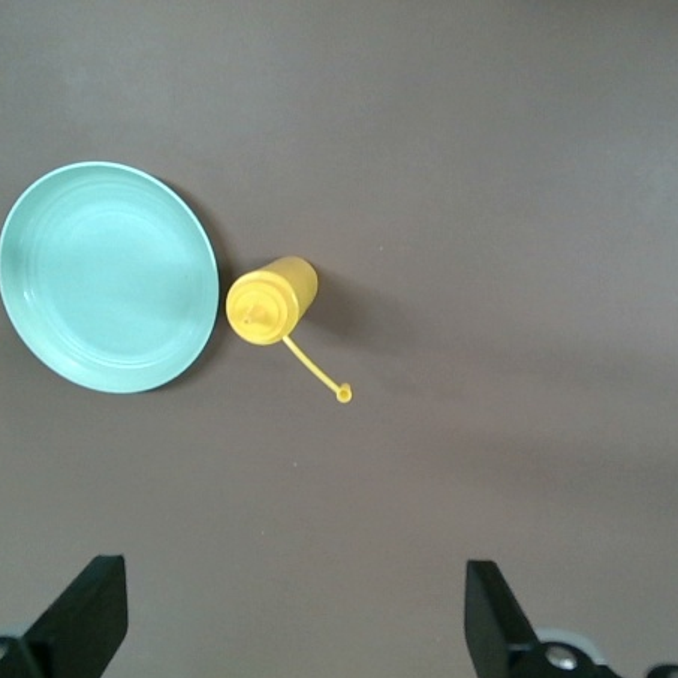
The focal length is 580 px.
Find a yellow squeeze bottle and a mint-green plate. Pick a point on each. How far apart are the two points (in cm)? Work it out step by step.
Yellow squeeze bottle: at (270, 298), depth ≈ 36.3 cm
Mint-green plate: at (107, 261), depth ≈ 51.3 cm
Offset in the image plane ≈ 17.1 cm
Depth offset = 51.3 - 36.3 = 15.0 cm
Distance = √(offset in the image plane² + depth offset²) = √(17.1² + 15.0²) = 22.7 cm
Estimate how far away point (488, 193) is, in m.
0.475
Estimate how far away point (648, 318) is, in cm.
48.9
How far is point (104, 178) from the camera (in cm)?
48.6
